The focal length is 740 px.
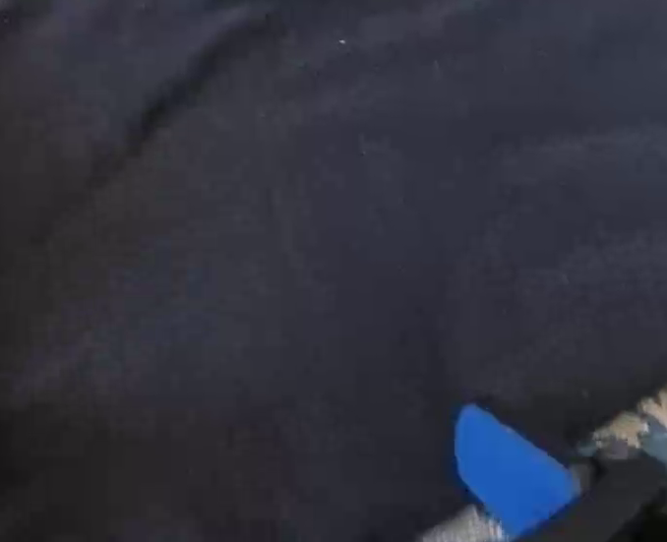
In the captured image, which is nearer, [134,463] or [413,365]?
[134,463]

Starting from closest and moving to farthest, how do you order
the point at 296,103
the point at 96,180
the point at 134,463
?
1. the point at 134,463
2. the point at 96,180
3. the point at 296,103

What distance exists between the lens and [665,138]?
23.9 centimetres

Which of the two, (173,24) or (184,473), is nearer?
(184,473)

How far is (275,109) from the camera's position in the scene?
0.713ft

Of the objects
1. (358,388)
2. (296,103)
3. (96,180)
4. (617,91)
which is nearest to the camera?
(358,388)

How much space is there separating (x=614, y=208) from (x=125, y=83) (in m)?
0.156

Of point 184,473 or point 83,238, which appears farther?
point 83,238

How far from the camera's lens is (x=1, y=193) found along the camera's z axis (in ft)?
0.588

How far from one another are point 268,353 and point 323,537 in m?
0.045

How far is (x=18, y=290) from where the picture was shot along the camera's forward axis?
0.542 ft

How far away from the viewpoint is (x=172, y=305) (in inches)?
6.79

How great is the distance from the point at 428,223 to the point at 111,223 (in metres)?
0.085

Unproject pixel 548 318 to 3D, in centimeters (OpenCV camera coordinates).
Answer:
(5.8, 1.3, 19.1)

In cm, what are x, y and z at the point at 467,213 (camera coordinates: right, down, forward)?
(3.8, -1.6, 20.5)

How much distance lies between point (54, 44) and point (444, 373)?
6.13 inches

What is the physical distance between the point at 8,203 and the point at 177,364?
0.212 ft

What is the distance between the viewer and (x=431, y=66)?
0.784 feet

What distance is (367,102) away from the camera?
224mm

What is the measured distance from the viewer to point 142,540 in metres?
0.140

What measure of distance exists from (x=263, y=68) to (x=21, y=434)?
0.137m

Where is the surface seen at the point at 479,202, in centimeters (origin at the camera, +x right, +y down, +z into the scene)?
(4.2, -1.9, 20.9)

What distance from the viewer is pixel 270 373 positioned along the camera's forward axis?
167 millimetres
